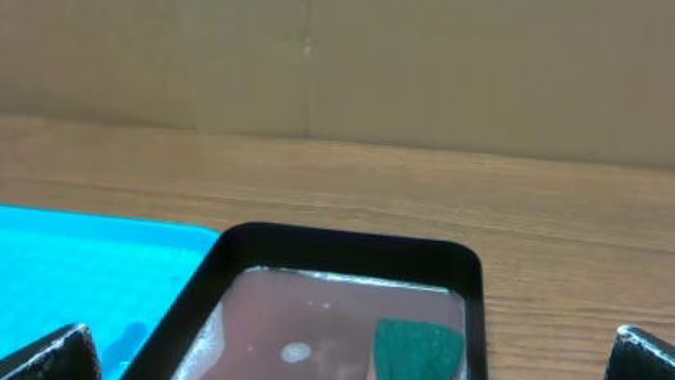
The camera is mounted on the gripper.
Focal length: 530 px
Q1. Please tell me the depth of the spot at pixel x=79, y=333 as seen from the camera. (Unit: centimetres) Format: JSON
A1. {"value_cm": 9.3}

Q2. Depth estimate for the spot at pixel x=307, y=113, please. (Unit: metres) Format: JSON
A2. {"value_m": 0.640}

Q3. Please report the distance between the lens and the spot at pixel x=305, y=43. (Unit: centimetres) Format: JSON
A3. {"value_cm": 59.4}

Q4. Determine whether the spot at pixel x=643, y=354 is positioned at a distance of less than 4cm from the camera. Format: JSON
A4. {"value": false}

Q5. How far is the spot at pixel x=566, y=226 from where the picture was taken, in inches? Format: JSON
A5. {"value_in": 18.8}

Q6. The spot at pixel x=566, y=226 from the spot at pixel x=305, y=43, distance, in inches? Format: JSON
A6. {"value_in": 13.2}

